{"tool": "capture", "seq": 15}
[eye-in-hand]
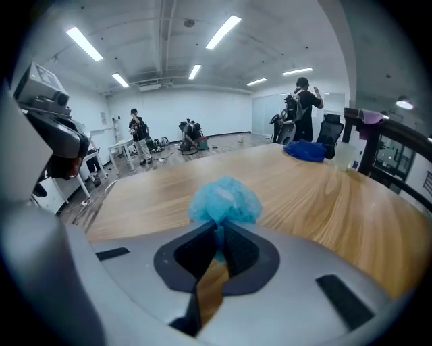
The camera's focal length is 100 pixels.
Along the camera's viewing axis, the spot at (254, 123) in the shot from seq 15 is 6.20 meters out.
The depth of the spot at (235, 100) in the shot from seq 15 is 5.55 meters.
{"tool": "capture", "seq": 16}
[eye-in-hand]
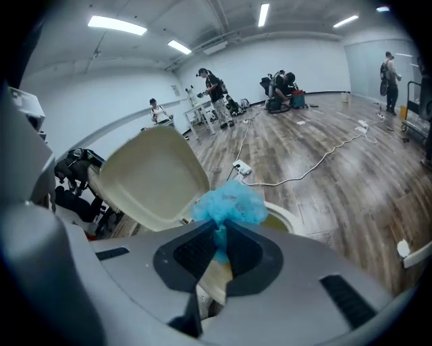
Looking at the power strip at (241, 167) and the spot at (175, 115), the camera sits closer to the power strip at (241, 167).
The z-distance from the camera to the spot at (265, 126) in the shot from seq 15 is 5.53 meters.
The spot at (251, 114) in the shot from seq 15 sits 6.19 meters from the camera.
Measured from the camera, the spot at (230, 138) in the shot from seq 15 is 4.97 meters away.
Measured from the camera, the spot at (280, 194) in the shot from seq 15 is 0.21 meters away.
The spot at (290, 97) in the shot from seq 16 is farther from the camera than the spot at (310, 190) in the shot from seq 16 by 1.34 meters.
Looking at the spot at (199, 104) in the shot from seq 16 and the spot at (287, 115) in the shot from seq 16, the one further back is the spot at (199, 104) in the shot from seq 16.
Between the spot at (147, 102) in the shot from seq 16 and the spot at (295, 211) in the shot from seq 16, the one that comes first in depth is the spot at (295, 211) in the shot from seq 16.
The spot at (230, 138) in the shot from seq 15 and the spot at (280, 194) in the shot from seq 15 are 5.07 meters apart.
